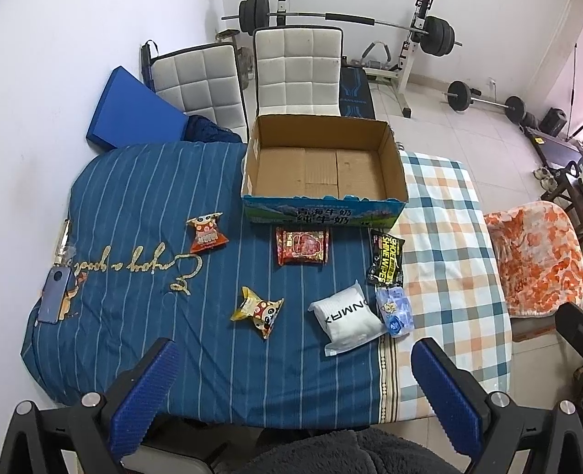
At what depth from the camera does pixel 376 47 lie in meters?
1.833

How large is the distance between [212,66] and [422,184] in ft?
2.996

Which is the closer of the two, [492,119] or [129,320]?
[129,320]

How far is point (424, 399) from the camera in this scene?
0.442 m

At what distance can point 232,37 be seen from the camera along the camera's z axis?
1.667m

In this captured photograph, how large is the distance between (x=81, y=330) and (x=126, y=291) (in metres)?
0.152

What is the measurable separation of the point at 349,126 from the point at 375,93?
1747 millimetres

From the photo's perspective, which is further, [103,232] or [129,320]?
[103,232]

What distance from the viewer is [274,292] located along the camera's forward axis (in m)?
0.552

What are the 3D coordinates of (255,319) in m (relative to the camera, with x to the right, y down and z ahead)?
(-0.066, 0.151, 0.497)

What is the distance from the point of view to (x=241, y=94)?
3.613 feet

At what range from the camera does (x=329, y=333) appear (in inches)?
18.85

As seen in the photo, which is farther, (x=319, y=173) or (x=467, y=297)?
(x=319, y=173)

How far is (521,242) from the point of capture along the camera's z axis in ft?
2.166

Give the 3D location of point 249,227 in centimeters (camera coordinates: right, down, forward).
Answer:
(-9.2, -2.1, 61.9)

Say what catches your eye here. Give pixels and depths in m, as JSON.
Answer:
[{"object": "blue-white bag", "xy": [395, 313], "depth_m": 0.479}, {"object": "white pouch", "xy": [348, 316], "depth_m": 0.480}, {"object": "yellow snack", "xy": [258, 310], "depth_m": 0.494}, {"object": "blue striped cloth", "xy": [133, 229], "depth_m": 0.605}, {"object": "phone", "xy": [54, 294], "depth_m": 0.501}, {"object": "black wipes pack", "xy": [386, 258], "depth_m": 0.570}]

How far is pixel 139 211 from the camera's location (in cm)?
62.6

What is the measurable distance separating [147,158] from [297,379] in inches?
26.53
